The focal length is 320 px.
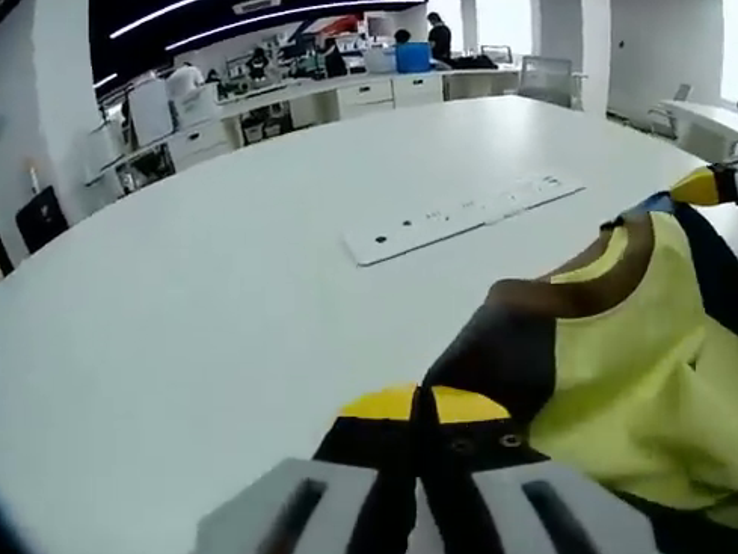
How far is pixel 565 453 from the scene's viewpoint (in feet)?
0.333

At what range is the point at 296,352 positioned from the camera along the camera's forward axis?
0.662 feet

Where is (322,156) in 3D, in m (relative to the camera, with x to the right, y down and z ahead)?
(-0.086, -0.205, 0.521)

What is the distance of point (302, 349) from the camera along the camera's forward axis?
0.203m

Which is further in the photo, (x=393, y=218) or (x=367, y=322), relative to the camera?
(x=393, y=218)

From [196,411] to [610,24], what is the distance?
5.035 metres

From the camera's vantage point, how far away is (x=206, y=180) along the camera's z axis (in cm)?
55.3

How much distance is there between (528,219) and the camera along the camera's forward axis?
10.80 inches

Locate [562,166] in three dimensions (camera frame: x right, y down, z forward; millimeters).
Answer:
(263, -151, 363)

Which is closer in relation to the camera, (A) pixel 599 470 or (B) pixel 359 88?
(A) pixel 599 470

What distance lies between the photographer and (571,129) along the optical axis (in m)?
0.511

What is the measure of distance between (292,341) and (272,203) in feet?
0.801

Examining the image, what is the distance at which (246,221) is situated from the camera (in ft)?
1.208

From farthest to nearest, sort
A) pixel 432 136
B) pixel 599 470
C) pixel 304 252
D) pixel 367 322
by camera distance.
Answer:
pixel 432 136, pixel 304 252, pixel 367 322, pixel 599 470

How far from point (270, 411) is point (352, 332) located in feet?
0.243

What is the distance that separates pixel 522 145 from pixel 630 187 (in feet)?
0.649

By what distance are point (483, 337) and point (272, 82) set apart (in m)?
5.571

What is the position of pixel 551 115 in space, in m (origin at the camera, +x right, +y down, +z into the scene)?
(0.431, -0.391, 0.606)

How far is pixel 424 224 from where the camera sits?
0.294 m

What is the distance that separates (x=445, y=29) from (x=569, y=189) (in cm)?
469.9

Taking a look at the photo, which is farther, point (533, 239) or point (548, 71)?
point (548, 71)

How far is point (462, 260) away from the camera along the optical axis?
245mm

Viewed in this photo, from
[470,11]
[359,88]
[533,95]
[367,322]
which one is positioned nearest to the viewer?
[367,322]
